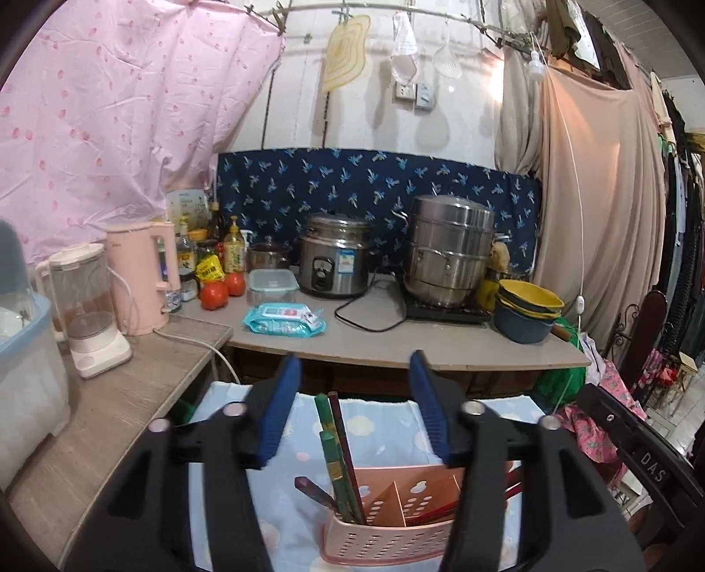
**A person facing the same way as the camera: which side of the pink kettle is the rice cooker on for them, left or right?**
right

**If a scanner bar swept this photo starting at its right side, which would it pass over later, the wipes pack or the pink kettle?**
the pink kettle

